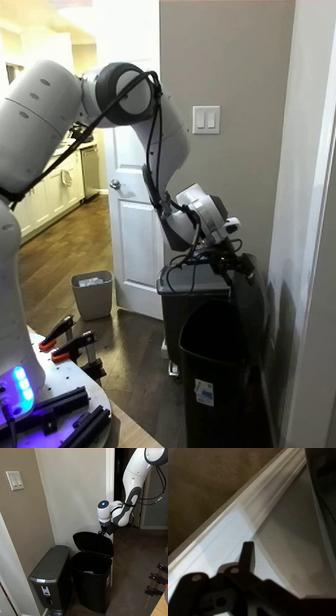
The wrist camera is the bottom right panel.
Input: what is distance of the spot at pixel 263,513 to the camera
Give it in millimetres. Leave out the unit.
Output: 407
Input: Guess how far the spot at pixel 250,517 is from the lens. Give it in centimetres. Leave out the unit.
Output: 38.3
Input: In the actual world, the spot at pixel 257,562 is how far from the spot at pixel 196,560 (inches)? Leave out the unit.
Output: 4.3
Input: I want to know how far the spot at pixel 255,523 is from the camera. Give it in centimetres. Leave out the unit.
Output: 38.5
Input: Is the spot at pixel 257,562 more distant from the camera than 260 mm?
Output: yes
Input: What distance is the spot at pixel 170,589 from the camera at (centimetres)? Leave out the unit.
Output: 27.4
